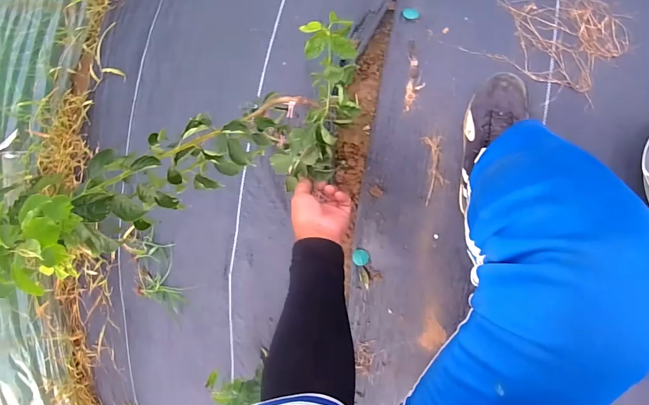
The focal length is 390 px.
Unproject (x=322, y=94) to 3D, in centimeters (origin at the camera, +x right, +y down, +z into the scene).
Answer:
(-0.7, -13.6, 47.5)

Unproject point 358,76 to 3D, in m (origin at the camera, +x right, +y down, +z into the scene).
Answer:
(0.053, -0.235, 0.686)

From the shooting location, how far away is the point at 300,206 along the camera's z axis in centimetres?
52.8

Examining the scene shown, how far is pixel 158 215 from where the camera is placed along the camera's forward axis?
851mm

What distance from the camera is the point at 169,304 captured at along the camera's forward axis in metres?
0.858

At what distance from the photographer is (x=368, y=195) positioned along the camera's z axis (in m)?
0.682

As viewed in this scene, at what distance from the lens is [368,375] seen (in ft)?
2.332

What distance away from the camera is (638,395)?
49.4 cm

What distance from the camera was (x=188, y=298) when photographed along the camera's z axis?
0.837 meters

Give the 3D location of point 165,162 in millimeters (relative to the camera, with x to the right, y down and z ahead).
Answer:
(-205, -55, 460)

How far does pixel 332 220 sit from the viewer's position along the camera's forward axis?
1.707 ft

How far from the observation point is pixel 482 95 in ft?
1.865
